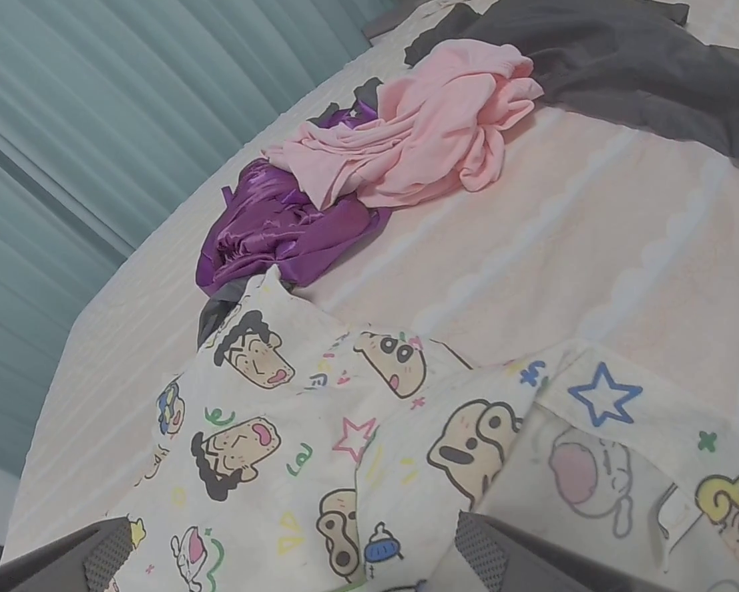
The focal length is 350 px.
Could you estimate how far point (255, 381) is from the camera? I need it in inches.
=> It's roughly 7.9 in from the lens.
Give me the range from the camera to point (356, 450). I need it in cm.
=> Its depth is about 16.0 cm.
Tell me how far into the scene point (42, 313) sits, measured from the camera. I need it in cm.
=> Its depth is about 108.2 cm.
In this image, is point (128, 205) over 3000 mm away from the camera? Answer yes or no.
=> no
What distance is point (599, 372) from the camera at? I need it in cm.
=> I'd estimate 12.2 cm.
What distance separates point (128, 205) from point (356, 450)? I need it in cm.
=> About 140.3 cm.
